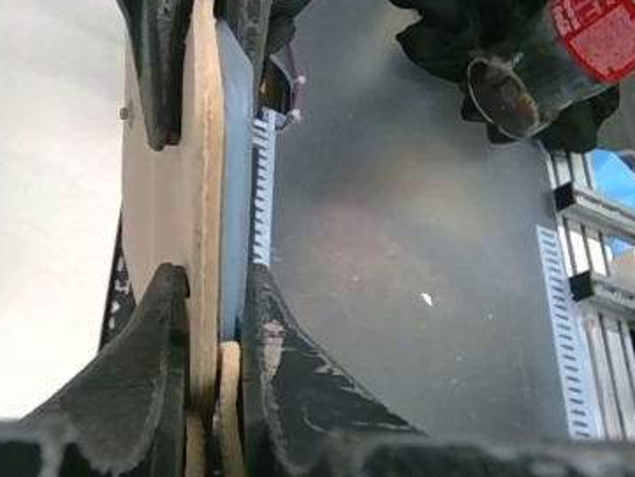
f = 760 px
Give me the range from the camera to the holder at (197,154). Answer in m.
approximately 0.108m
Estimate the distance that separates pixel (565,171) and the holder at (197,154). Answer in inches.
approximately 35.8in
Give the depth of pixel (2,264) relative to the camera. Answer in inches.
approximately 19.8in
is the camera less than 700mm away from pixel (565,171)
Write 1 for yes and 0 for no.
0
